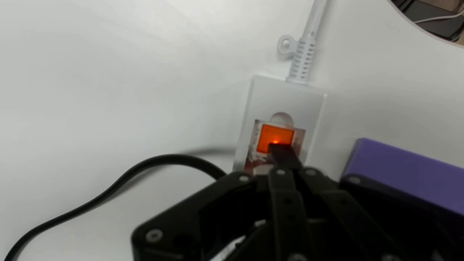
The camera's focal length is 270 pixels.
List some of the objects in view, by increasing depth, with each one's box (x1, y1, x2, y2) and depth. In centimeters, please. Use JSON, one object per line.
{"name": "white power strip", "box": [233, 75, 326, 174], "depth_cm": 16.9}
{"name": "white cable", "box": [277, 0, 328, 84], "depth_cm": 17.4}
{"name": "purple box", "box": [343, 138, 464, 214], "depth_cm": 20.8}

